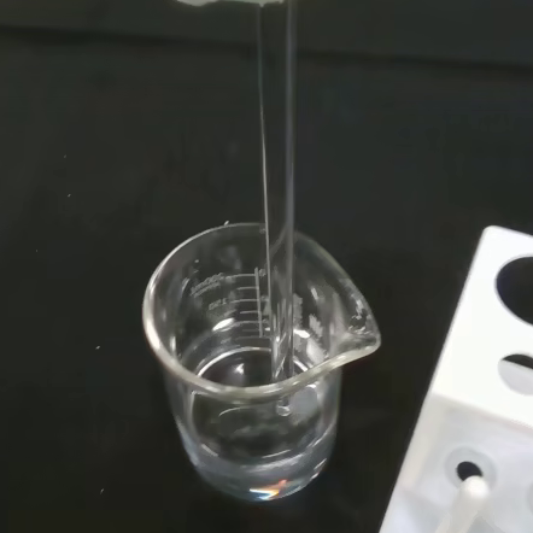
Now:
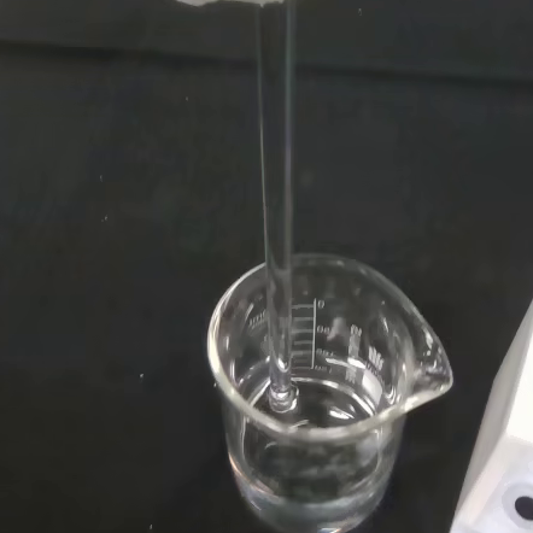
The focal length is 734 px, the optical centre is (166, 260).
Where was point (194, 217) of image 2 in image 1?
[156, 196]
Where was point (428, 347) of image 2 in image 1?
[357, 312]
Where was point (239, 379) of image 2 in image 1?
[181, 350]
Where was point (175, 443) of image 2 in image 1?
[128, 412]
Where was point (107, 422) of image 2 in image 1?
[63, 393]
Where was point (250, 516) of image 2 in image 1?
[199, 482]
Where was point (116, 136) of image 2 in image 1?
[82, 117]
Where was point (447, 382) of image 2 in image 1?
[374, 344]
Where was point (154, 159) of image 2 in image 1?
[119, 140]
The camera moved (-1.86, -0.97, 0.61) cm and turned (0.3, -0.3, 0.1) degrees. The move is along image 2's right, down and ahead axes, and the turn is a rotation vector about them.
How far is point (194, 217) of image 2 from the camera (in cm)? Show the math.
In image 1: (156, 196)
Lens distortion: small
Corrected for the turn = (156, 196) rotated by (-0.3, 0.3, -0.1) degrees = (160, 200)
Disparity in x = 160 − 194 = -34 px
Pixels from centre = 160 − 166 = -6 px
Depth = (focal length × move right − pixels from centre × move ahead) ÷ disparity = (734 × (-1.86) − (-6) × 0.61) ÷ (-34) = (-1365.24 − (-3.66)) ÷ (-34) = -1361.58 ÷ (-34) = 40.0 cm
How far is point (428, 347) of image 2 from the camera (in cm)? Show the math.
In image 1: (357, 312)
Lens distortion: small
Corrected for the turn = (357, 312) rotated by (-0.3, 0.3, -0.1) degrees = (361, 316)
Disparity in x = 361 − 428 = -67 px
Pixels from centre = 361 − 166 = 195 px
Depth = (focal length × move right − pixels from centre × move ahead) ÷ disparity = (734 × (-1.86) − 195 × 0.61) ÷ (-67) = (-1365.24 − 118.95) ÷ (-67) = -1484.19 ÷ (-67) = 22.2 cm
